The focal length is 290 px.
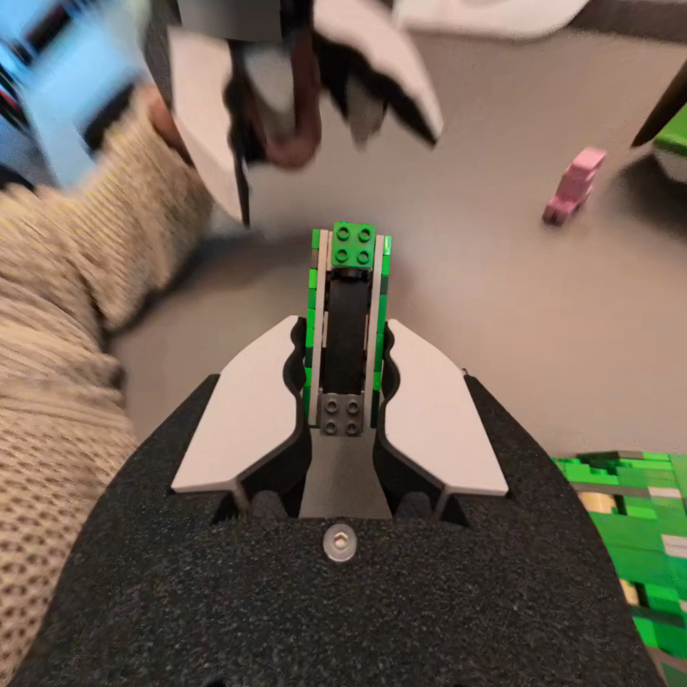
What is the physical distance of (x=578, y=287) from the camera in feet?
0.63

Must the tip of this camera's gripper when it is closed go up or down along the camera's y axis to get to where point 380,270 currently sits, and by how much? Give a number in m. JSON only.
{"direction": "up", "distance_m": 0.020}

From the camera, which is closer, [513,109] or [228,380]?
[228,380]

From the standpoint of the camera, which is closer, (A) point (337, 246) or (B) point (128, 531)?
(B) point (128, 531)

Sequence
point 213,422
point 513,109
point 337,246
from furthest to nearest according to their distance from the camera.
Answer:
point 513,109, point 337,246, point 213,422

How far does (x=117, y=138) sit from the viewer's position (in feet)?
0.85

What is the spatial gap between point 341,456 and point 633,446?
16.9cm

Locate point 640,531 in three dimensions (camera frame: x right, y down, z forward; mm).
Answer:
(103, 65, 100)

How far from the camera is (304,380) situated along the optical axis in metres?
0.11

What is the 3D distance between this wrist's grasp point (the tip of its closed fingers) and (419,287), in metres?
0.11

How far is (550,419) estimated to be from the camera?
0.17 metres

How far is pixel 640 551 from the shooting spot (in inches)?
3.85

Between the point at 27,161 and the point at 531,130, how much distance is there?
15.140 feet

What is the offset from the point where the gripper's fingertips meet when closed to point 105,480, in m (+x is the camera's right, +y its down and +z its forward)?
(-0.196, 0.122, 0.093)

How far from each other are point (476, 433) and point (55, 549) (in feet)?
0.90

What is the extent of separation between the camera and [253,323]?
0.28 meters

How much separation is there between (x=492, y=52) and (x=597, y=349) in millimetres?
322

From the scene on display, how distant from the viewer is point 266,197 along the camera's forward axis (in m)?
0.34

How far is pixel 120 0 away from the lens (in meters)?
1.03

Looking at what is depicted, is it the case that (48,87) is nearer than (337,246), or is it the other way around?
(337,246)

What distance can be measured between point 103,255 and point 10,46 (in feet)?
10.07

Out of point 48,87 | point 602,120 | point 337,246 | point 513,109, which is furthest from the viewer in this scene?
point 48,87

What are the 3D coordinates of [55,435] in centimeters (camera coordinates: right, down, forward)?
(-22.0, 7.0, 22.1)

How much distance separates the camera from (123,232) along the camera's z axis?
0.28 m

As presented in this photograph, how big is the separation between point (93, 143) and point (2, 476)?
69.6 cm

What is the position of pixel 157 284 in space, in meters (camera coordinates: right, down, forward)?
(-0.212, -0.067, 0.328)

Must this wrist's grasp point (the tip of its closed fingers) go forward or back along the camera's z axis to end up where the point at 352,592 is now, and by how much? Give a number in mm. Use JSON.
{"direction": "back", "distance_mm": 99}
